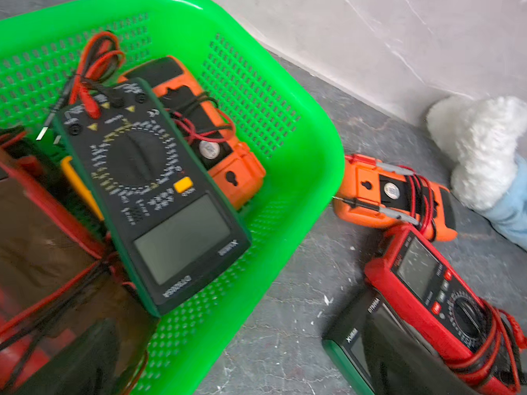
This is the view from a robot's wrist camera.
For my lab report, what is the width of the green-cased multimeter at (x=179, y=234)? A rough figure will do.
Roughly 8 cm.
how long the green-cased multimeter at (x=179, y=234) in real life
A rough figure will do.
Roughly 16 cm.
How long would a straight line from the close red multimeter at (x=478, y=343) to the green-cased multimeter at (x=179, y=234) be? A rough figure will do.
Roughly 32 cm.
What's the z-distance of the close red multimeter at (x=478, y=343) from the camera? A rough figure will do.
Roughly 27 cm.
